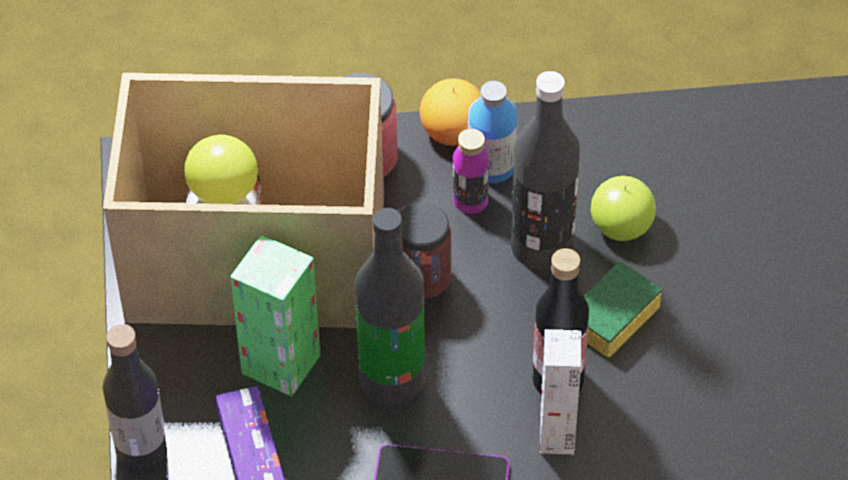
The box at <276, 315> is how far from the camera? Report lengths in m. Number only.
2.74
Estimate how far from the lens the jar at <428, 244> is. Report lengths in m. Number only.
2.86
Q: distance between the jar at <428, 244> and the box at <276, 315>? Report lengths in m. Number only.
0.22
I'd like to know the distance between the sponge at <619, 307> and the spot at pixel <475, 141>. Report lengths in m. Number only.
0.26
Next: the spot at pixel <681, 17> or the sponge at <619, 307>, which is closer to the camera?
sponge at <619, 307>
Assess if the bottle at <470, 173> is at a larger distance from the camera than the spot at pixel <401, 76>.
nope
